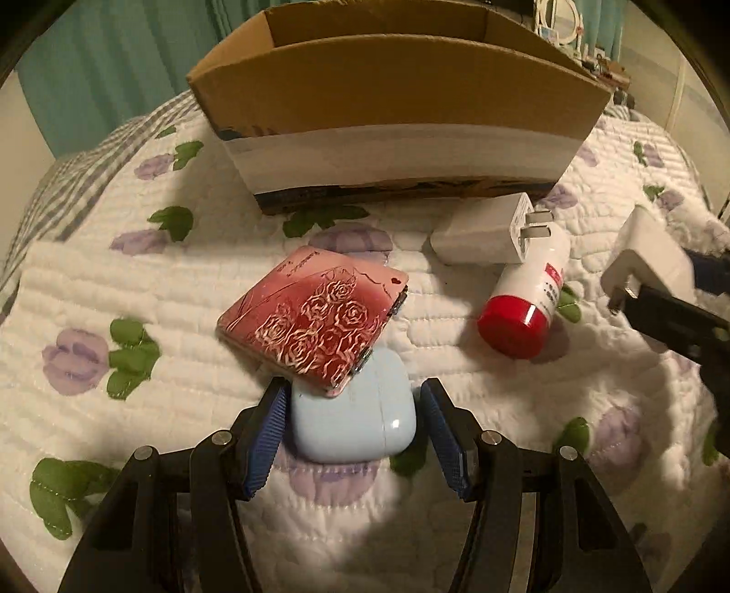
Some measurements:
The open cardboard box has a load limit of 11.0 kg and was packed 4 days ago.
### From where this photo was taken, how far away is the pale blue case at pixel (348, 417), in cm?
9.5 cm

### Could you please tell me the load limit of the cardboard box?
The cardboard box has a load limit of 11.0 kg.

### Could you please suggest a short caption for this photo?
Robot gripper over small items on quilt

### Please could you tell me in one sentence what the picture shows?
The picture shows a black gripper positioned around a pale blue case on a flowered quilt, with a rose-patterned item, white plugs, a red-capped bottle and an open cardboard box nearby.

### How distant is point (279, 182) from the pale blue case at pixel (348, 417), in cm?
12.6 cm

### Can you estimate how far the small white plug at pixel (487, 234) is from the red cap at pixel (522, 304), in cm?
3.8 cm

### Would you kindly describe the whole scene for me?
A black gripper reaches over a floral quilt, with its two jaws on either side of a rounded pale blue case. A red item decorated with roses rests partly on the case, and nearby are white plug adapters and a white bottle with a red cap. An open cardboard box sits behind them, and part of another black gripper holds a white object at the right.

